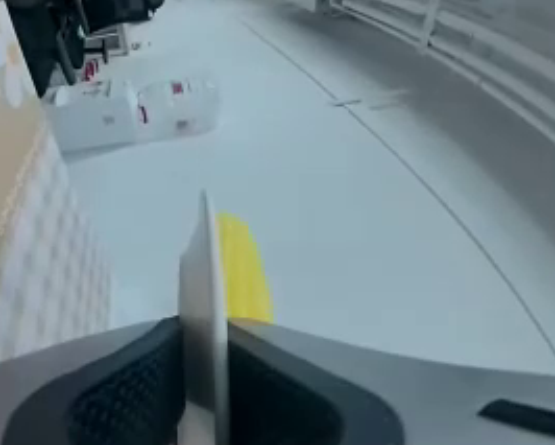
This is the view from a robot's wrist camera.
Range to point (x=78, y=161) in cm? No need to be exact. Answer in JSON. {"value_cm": 116}
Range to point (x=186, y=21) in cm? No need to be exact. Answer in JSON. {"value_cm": 220}
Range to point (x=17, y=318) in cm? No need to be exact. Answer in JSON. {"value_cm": 30}
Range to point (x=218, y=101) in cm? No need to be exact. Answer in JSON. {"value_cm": 134}
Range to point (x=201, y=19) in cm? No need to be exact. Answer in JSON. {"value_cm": 224}
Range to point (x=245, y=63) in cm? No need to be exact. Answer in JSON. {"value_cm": 178}
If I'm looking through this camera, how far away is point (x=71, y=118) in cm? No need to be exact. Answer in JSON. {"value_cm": 110}
